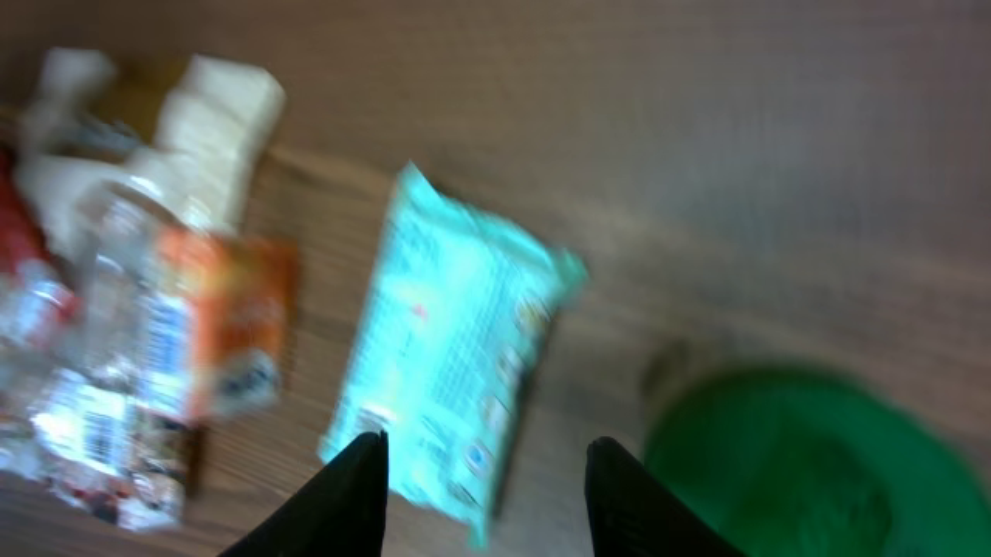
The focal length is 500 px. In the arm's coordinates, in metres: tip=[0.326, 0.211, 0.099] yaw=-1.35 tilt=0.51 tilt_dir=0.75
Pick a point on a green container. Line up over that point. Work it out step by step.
Green container: at (799, 464)
Where the gripper would land: (565, 367)
Error right in the picture ≈ 0.082 m
Error up in the picture ≈ -0.030 m
Picture right, in the arm's axes = (cos(yaw), sin(yaw)) = (cos(-1.35), sin(-1.35)) = (0.219, -0.976)
Picture up, in the arm's axes = (-sin(yaw), cos(yaw)) = (0.976, 0.219)
Move = error right * picture right + error up * picture up = 0.082 * (0.219, -0.976) + (-0.030) * (0.976, 0.219) = (-0.011, -0.087) m
Goal = tip + move = (0.326, 0.211) + (-0.011, -0.087) = (0.315, 0.124) m
Distance to move = sqrt((-0.011)^2 + (-0.087)^2) = 0.088 m
Lined up before moving (within 0.02 m)? 0.088 >= 0.02, so no
